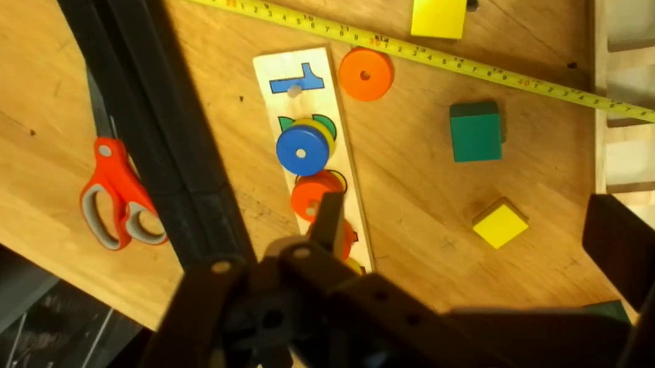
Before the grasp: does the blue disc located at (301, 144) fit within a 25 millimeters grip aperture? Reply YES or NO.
NO
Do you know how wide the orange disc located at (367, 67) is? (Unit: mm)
37 millimeters
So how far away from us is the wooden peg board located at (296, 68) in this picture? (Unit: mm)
310 millimeters
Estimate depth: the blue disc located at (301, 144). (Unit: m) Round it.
0.31 meters
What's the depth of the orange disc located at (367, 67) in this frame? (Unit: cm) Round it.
30 centimeters
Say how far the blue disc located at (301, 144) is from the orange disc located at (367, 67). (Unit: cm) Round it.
7 centimeters
